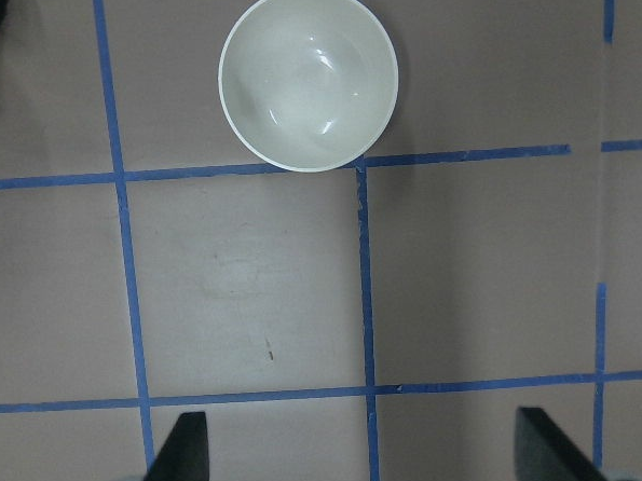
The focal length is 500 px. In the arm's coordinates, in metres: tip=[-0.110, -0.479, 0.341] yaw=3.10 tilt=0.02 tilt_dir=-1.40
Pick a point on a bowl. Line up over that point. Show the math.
Bowl: at (308, 71)
Where the gripper would land: (335, 263)
Gap right in the image: about -0.023 m
Gap up in the image: about 0.188 m
Image right, in the arm's axes = (cos(yaw), sin(yaw)) = (cos(3.10), sin(3.10)) = (-0.999, 0.042)
Image up, in the arm's axes = (-sin(yaw), cos(yaw)) = (-0.042, -0.999)
Move = gap right * image right + gap up * image up = -0.023 * (-0.999, 0.042) + 0.188 * (-0.042, -0.999) = (0.015, -0.189) m
Goal = tip + move = (-0.110, -0.479) + (0.015, -0.189) = (-0.095, -0.668) m
Length of the move = sqrt(0.015^2 + (-0.189)^2) = 0.190 m
Lined up before the move (within 0.02 m)? 0.190 >= 0.02, so no
